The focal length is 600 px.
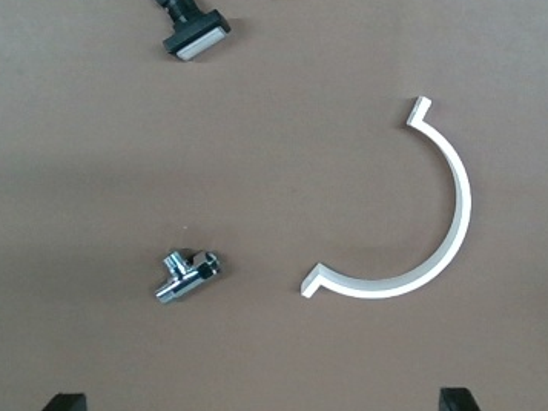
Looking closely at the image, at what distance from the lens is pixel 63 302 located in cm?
54.9

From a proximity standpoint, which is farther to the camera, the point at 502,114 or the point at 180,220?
the point at 180,220

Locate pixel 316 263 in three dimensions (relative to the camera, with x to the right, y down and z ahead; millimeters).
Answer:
(38, 50, 525)

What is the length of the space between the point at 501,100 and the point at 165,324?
353mm

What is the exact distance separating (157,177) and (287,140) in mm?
118

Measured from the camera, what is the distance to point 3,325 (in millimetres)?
557

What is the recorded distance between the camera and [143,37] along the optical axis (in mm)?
499

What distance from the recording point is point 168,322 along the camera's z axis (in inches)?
21.48

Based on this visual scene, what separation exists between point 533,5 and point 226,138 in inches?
10.95

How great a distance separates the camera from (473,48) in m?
0.481

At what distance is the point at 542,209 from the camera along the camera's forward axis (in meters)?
0.502

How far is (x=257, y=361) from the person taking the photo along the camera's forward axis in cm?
54.7

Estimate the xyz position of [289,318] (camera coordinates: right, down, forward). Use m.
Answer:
(0.014, 0.100, 0.537)

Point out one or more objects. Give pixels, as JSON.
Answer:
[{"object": "white half ring", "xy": [462, 207]}]

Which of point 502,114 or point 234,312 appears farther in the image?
point 234,312

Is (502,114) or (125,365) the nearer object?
(502,114)

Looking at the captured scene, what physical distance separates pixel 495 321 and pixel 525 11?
0.880 feet

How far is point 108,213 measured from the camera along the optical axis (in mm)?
530
